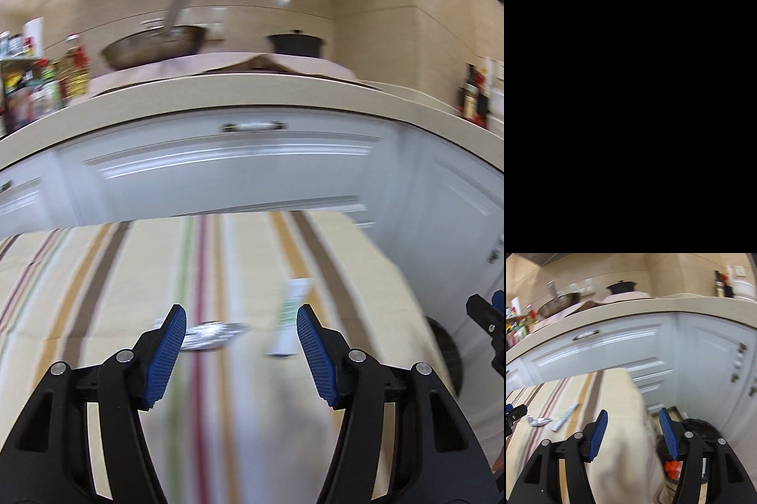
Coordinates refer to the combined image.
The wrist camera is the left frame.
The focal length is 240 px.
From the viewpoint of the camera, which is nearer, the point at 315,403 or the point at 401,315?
the point at 315,403

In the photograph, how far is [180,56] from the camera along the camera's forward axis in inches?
16.93

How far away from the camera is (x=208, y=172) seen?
44.1 cm

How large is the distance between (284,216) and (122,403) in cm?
34.4

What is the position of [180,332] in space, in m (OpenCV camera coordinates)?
(-0.034, 0.039, 0.108)

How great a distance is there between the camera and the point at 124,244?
313mm

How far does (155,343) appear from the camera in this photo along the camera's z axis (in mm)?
83

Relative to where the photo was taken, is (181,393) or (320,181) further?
(320,181)

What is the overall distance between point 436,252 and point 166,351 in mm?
626

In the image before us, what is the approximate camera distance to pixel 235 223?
1.151ft

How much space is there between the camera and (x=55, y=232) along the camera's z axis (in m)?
0.344

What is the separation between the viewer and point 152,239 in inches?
12.68

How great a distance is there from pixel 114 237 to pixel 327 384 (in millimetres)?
355

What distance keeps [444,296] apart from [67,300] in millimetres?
743

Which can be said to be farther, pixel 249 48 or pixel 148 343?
pixel 249 48

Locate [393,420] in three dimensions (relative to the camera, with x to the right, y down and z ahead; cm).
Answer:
(11.8, 13.8, 13.4)

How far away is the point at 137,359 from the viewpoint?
0.233 ft
